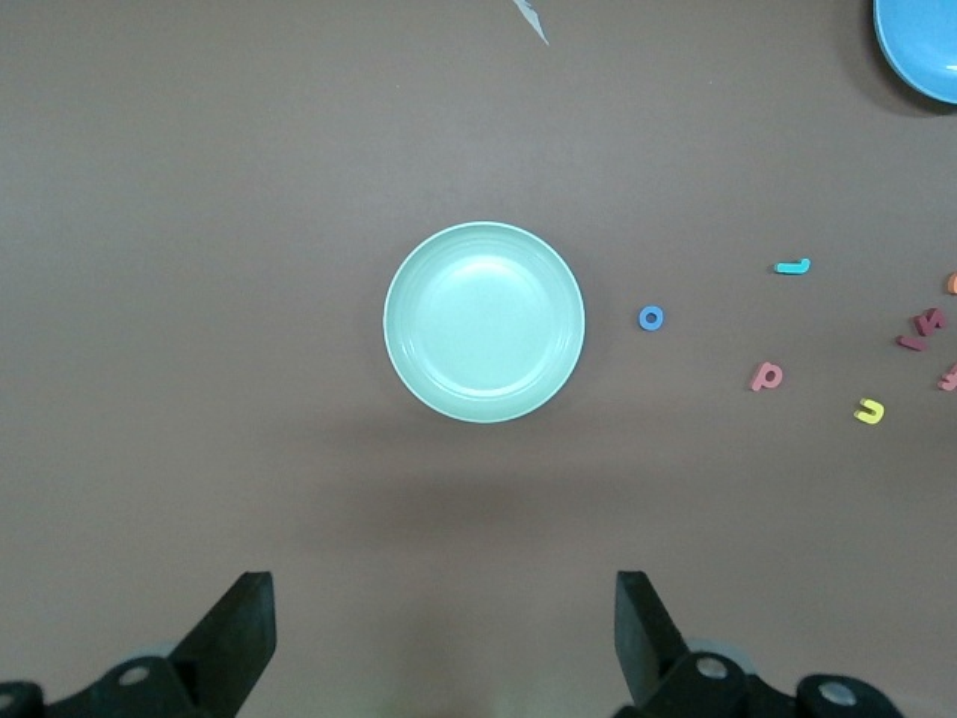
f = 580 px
Relative to my fingers, the green plate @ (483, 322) is on my right.
Only counting the approach direction, the green plate is forward of the fingertip plane by 43 cm.
In the wrist camera image, the vertical offset of the green plate from the gripper's pointing line is 7 cm up.
